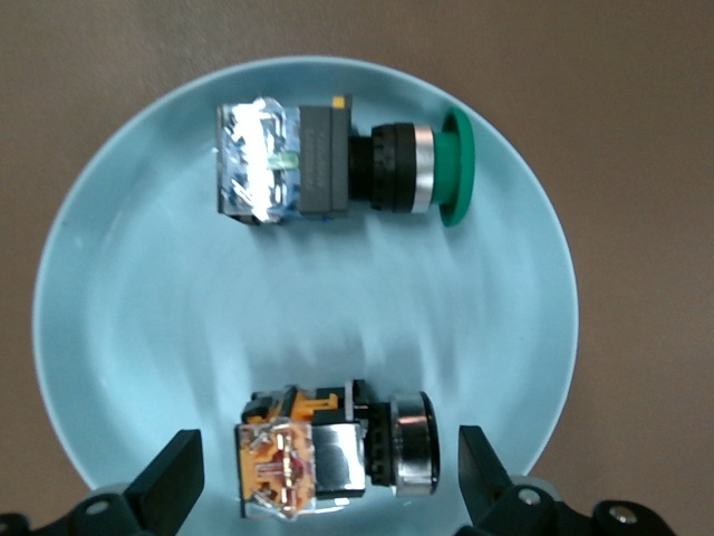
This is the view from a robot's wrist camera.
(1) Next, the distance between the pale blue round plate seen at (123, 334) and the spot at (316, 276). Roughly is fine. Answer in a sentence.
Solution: From the pale blue round plate seen at (123, 334) to the spot at (316, 276) it is 75 mm.
